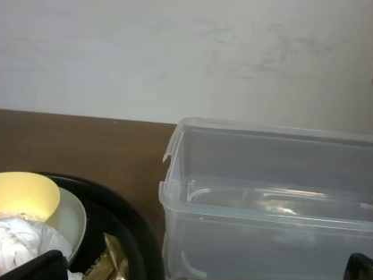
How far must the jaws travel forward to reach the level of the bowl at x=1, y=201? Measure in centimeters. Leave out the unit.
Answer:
19.7
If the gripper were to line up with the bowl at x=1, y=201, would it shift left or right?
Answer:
left
